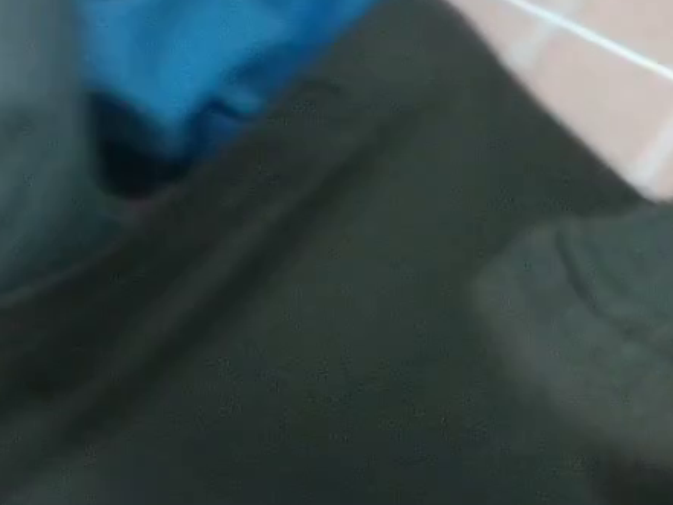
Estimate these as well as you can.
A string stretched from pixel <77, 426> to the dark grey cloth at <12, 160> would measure 63 millimetres.
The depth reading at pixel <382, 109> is 354 millimetres.
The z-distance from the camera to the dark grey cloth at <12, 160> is 321 millimetres.
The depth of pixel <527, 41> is 360 millimetres.
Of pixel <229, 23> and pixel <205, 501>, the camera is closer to pixel <205, 501>.
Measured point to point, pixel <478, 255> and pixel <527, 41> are 68 millimetres apart.
